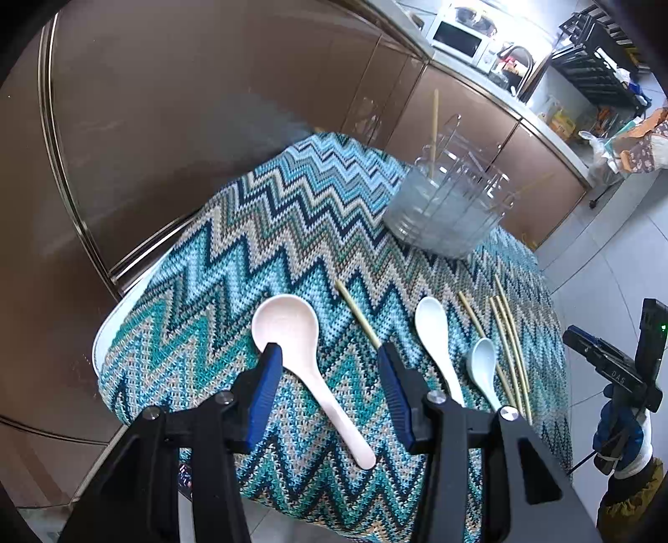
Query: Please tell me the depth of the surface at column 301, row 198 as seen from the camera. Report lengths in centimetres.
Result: 30.4cm
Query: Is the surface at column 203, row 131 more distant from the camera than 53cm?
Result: No
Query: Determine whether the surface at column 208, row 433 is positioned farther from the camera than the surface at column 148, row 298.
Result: No
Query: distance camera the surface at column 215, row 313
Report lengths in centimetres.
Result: 18.7cm
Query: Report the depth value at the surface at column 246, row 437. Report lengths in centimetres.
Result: 6.2cm
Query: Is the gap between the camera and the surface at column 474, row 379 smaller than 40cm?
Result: Yes
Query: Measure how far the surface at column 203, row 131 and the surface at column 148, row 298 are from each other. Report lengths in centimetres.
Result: 18.3cm
